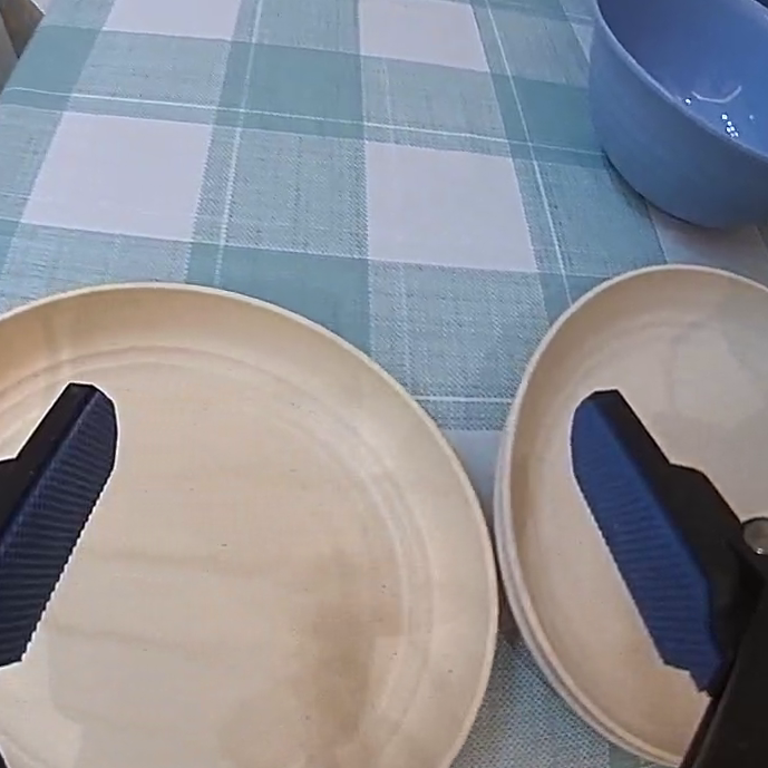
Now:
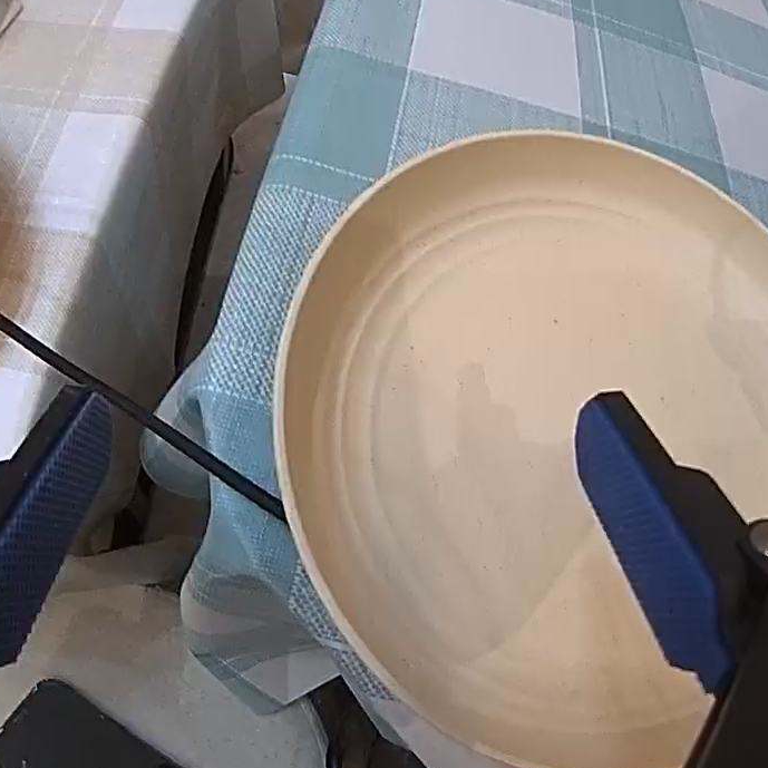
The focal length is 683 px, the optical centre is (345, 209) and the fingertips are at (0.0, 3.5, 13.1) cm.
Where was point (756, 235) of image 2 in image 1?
[339, 354]
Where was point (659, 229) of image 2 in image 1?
[239, 362]
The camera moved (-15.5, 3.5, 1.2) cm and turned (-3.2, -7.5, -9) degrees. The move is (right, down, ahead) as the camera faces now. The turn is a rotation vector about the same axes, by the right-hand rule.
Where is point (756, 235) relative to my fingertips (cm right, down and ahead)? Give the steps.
Match in image 1: (339, 354)
Lens distortion: too large to triangulate
Estimated depth ≈ 26.2 cm
Right of the camera ≈ 18.1 cm
Down from the camera ≈ 1.2 cm
From the fingertips = (right, down, depth) − fingertips = (18.1, 1.2, 26.2) − (0.0, 3.5, 13.1) = (18.1, -2.3, 13.1) cm
Would closing now pinch that exact spot? no
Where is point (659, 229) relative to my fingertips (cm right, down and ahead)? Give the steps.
Match in image 1: (239, 362)
Lens distortion: too large to triangulate
Estimated depth ≈ 27.9 cm
Right of the camera ≈ 13.9 cm
Down from the camera ≈ 0.9 cm
From the fingertips = (right, down, depth) − fingertips = (13.9, 0.9, 27.9) − (0.0, 3.5, 13.1) = (13.9, -2.6, 14.8) cm
Would closing now pinch that exact spot? no
